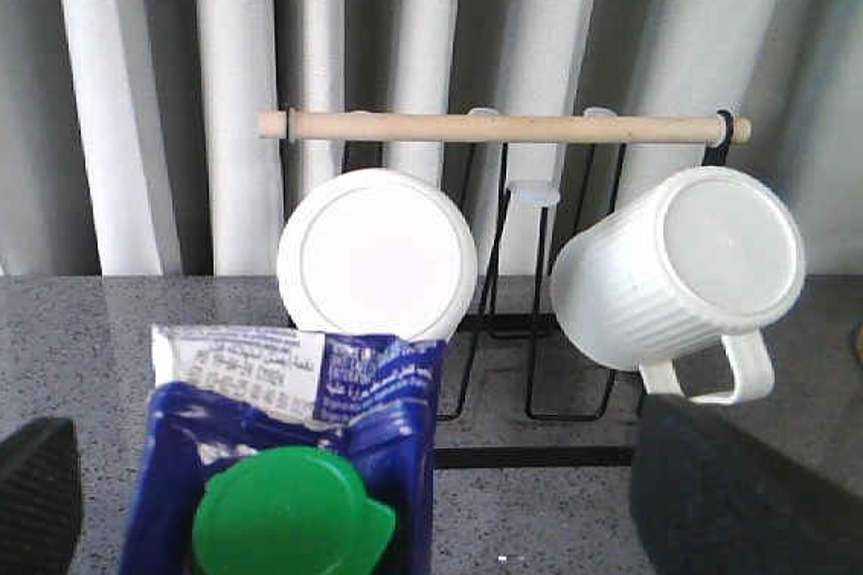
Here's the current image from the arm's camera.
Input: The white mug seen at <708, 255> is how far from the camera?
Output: Its depth is about 0.33 metres.
